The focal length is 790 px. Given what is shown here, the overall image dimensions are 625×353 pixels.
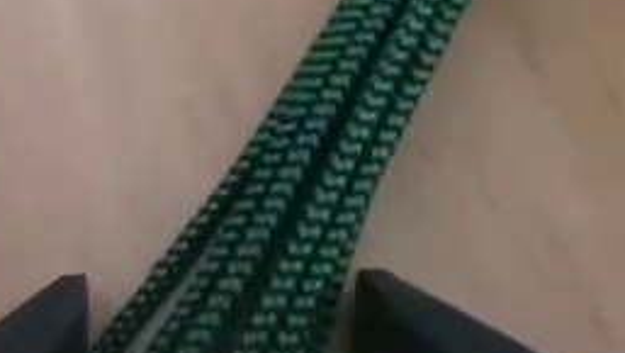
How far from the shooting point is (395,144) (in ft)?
0.358

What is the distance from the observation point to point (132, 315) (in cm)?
10.4

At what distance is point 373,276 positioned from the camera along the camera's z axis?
10.8 centimetres

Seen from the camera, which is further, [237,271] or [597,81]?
[597,81]

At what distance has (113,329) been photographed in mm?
103

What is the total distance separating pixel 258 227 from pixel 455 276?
0.094ft

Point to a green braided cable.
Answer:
(404, 115)

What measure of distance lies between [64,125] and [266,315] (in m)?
0.042

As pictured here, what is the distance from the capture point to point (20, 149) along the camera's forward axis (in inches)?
4.39

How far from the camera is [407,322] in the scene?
9.3 centimetres

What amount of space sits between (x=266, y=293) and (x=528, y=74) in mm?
51

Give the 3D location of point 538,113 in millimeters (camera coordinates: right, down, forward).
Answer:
(31, -9, 120)

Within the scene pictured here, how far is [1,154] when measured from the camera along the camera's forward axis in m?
0.111

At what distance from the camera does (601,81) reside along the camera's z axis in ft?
0.401

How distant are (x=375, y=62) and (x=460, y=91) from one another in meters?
0.016

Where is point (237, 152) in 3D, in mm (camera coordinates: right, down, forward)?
(-11, -3, 115)

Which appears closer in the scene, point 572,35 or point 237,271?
point 237,271
